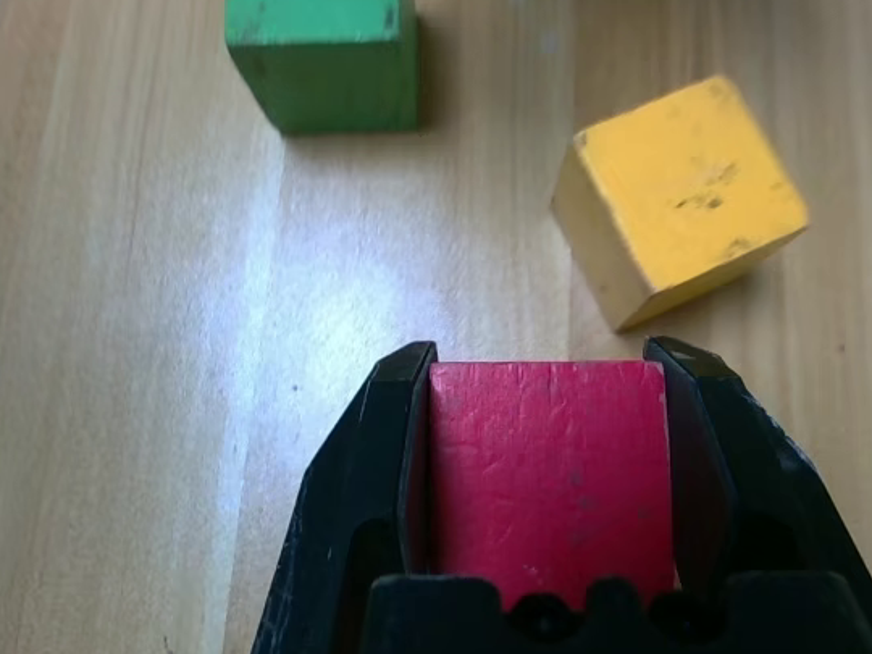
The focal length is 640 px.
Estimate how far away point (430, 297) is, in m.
0.168
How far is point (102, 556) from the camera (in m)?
0.151
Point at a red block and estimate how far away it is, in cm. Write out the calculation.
Location: (551, 473)
Edge pixels: (432, 485), (671, 482)
Size in pixels = √((671 - 432)² + (485 - 482)²) = 239 px
True size ≈ 3.8 cm
Distance = focal length · true size / size in pixels = 640 · 3.8 / 239 = 10.2 cm
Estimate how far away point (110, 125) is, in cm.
17.6
